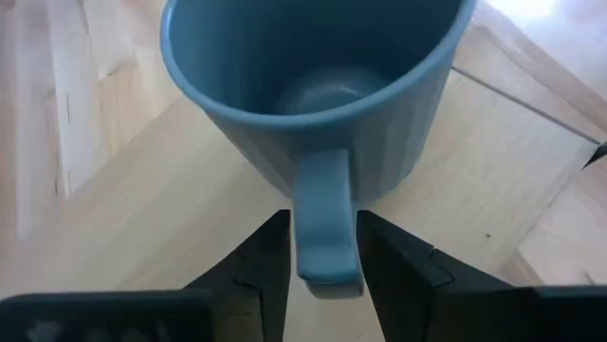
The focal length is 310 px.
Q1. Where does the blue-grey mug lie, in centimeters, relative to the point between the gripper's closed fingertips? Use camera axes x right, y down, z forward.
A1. (-0.5, -6.3, 3.8)

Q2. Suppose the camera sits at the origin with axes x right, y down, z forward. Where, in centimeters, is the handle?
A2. (0.6, 2.3, 7.0)

